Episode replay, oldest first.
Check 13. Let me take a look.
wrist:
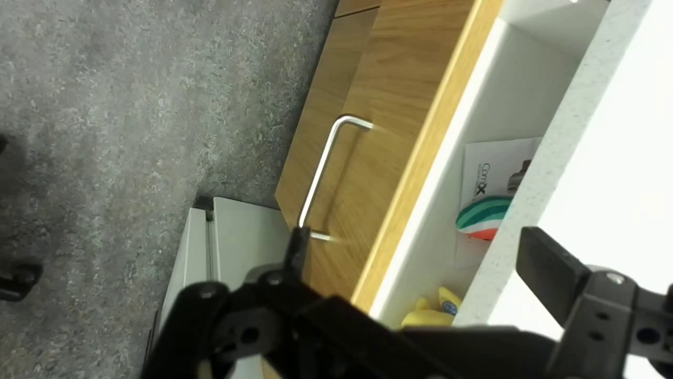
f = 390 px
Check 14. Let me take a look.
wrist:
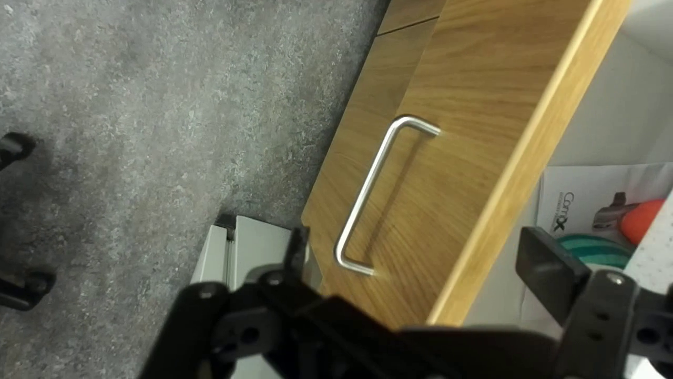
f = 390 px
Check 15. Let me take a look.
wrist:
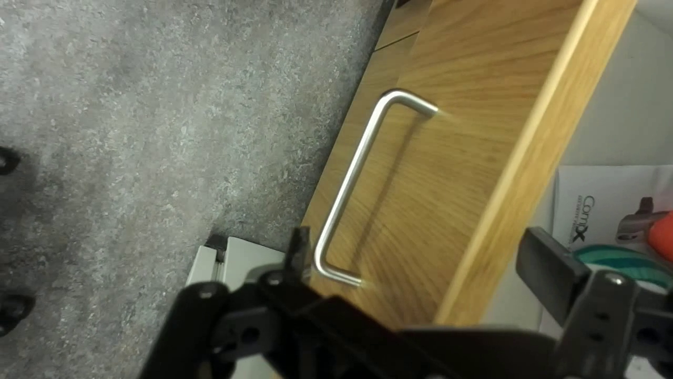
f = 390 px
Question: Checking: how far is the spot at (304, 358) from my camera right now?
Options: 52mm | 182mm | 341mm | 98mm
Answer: 98mm

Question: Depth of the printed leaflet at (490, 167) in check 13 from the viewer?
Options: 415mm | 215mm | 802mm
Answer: 415mm

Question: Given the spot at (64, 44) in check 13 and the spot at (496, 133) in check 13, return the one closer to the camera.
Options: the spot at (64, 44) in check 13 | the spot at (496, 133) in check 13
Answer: the spot at (496, 133) in check 13

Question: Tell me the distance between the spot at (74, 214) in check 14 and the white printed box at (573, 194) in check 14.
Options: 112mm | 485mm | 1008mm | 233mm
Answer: 1008mm

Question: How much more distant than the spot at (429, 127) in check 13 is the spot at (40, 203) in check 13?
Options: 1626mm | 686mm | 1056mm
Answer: 686mm

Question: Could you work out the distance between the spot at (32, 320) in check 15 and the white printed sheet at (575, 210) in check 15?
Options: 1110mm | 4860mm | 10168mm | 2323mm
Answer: 1110mm

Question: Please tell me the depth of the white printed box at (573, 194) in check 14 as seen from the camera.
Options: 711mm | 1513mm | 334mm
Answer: 334mm

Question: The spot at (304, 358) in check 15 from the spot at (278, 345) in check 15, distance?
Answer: 22mm

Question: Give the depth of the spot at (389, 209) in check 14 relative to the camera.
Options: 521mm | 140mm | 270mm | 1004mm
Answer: 270mm

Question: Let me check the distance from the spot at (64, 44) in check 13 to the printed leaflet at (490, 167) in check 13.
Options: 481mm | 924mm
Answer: 924mm

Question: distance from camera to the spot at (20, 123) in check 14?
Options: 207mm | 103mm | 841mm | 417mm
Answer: 841mm

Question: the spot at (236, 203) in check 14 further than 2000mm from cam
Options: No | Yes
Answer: No

